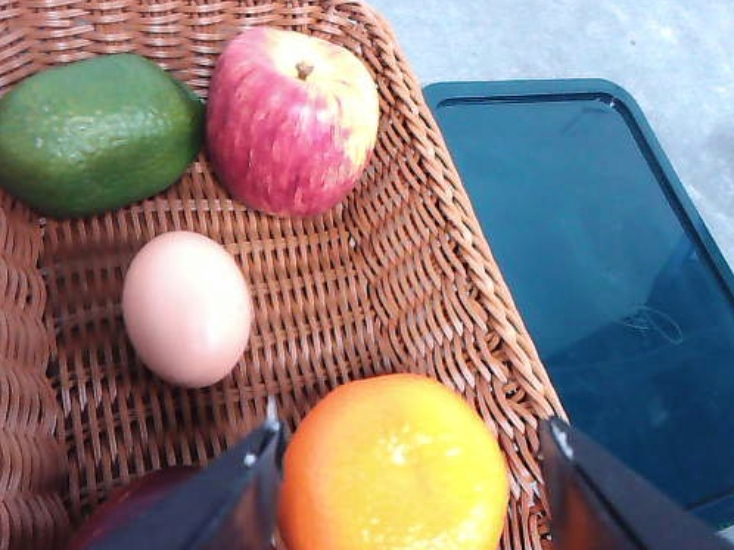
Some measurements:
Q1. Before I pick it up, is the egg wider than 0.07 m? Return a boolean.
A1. False

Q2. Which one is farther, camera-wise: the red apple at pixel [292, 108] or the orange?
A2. The red apple.

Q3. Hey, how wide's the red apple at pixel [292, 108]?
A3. 0.067 m.

